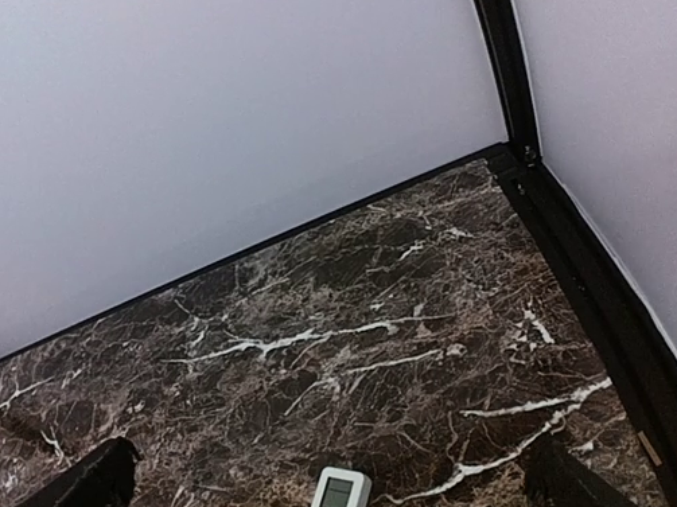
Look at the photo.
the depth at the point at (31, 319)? 64 cm
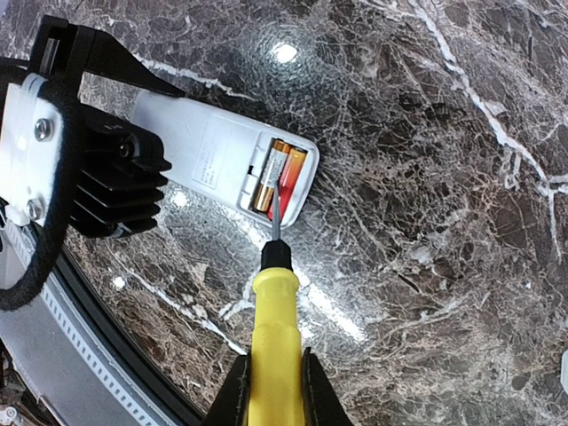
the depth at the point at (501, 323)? 15 cm
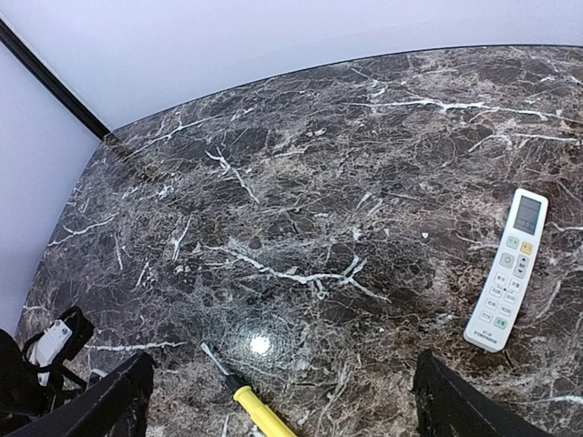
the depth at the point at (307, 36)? 48 cm
